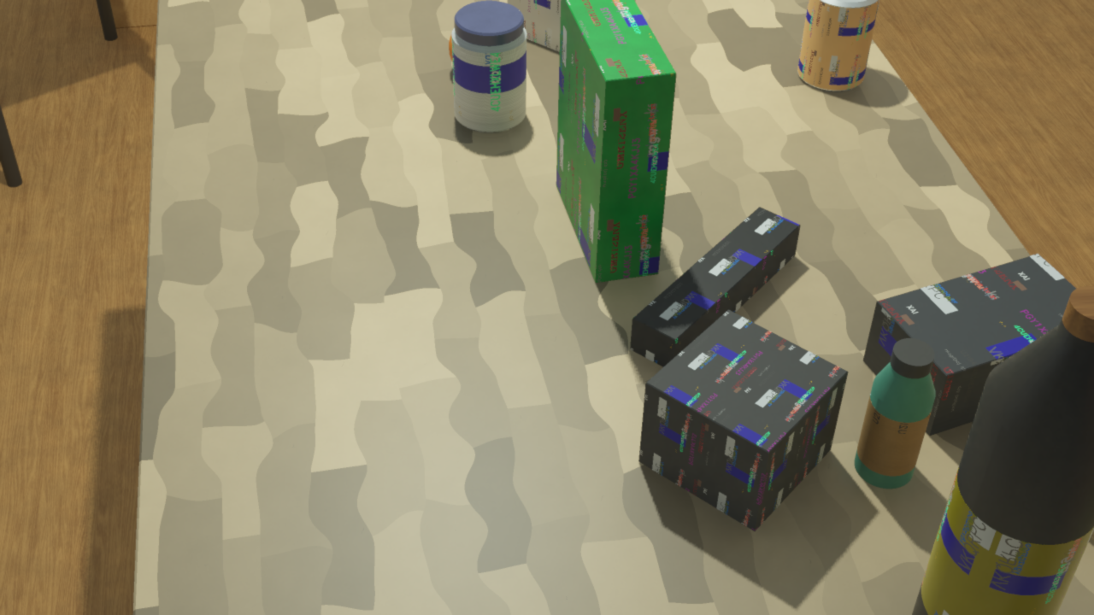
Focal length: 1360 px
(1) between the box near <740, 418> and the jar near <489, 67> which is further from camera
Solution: The jar.
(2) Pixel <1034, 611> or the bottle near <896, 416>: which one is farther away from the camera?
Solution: The bottle near <896, 416>.
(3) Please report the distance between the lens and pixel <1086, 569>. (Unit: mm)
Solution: ~1009 mm.
